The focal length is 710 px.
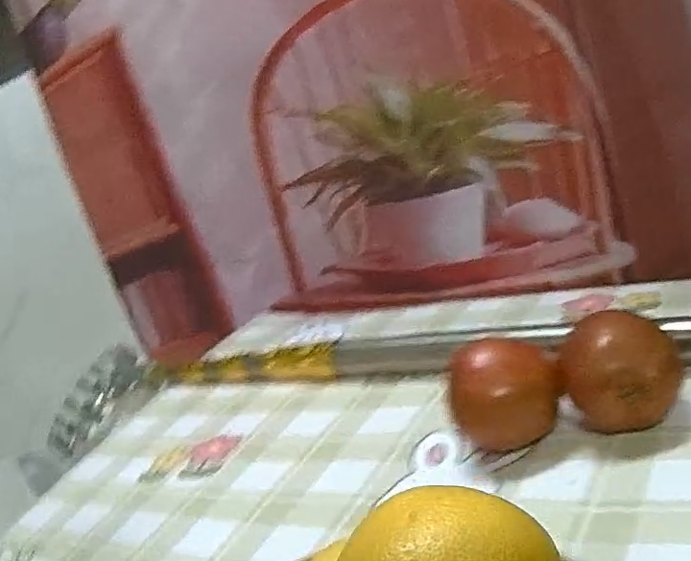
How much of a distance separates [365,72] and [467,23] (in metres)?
0.13

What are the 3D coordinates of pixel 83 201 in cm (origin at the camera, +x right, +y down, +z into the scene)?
(-39.7, -13.2, 104.3)

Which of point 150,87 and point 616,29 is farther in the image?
point 150,87

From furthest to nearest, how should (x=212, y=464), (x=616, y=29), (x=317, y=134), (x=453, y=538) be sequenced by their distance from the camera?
(x=317, y=134)
(x=616, y=29)
(x=212, y=464)
(x=453, y=538)

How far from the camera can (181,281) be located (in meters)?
1.02

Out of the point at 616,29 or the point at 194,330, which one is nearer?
the point at 616,29

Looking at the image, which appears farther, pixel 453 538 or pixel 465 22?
pixel 465 22

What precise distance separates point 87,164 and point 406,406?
73.1 cm

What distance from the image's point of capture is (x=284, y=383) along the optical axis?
1.944 ft

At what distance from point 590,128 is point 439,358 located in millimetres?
358

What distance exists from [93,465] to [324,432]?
23.0 cm

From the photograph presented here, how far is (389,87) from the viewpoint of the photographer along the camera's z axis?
789 mm

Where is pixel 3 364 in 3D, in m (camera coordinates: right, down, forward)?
(-0.762, 0.152, 1.460)

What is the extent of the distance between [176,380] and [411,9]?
45.7 centimetres

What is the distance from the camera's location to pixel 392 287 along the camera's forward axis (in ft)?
2.92

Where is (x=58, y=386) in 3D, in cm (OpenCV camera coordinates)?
(-63.3, 20.7, 147.4)

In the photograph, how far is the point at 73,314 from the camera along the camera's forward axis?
4.745 feet

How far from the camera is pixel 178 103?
910 mm

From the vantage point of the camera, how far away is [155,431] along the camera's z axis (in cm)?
60.2

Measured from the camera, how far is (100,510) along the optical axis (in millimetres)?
494

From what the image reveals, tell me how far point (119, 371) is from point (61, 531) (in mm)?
284

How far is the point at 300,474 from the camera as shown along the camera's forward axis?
44.1 cm

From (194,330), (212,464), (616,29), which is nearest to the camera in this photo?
(212,464)
